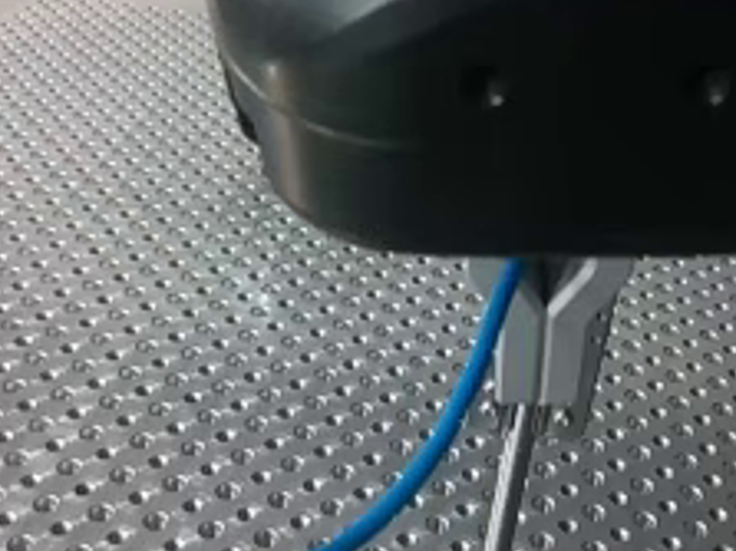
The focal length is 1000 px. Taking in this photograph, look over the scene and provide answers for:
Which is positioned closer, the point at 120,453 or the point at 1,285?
the point at 120,453

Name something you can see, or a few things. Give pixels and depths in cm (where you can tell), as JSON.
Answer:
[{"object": "blue cable", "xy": [404, 499]}, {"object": "perforated table", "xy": [1, 318], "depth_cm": 46.6}, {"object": "thin post", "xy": [496, 546], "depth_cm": 28.5}]

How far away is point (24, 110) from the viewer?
25.74 inches

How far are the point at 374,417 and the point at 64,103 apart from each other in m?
0.353

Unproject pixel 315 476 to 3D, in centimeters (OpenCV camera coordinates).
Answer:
(-2.1, 7.8, 38.9)

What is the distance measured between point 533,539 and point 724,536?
7.6 centimetres

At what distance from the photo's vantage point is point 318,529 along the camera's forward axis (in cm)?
36.6

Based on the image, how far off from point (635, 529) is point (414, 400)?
0.110 m

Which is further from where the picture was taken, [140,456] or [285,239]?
[285,239]

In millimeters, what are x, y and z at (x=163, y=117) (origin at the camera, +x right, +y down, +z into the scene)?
(-129, -100, 661)

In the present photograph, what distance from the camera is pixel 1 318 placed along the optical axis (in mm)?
466

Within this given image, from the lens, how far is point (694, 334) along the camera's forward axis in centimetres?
49.2

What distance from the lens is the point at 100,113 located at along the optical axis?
0.660 metres

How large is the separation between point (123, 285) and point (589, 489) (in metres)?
0.243

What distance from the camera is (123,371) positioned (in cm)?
44.0

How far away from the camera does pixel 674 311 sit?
1.669 ft

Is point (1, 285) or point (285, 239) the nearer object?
point (1, 285)

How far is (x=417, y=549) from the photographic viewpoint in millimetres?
360
